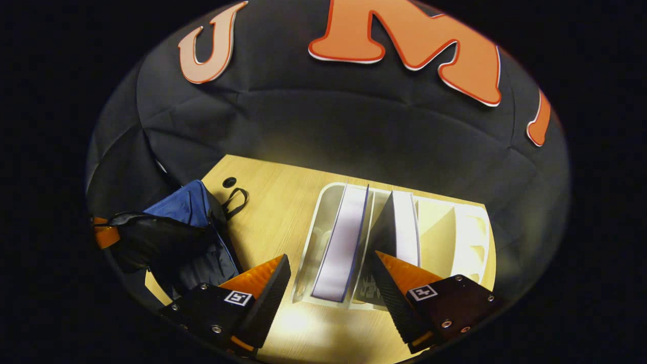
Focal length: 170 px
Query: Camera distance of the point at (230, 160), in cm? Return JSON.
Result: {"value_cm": 59.1}
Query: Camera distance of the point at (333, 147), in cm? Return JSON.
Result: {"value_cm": 40.7}
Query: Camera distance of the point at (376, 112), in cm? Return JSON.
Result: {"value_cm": 27.5}
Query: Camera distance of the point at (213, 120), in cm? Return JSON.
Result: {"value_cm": 39.3}
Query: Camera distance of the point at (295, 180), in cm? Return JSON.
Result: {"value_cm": 51.7}
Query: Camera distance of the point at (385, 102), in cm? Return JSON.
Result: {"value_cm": 24.9}
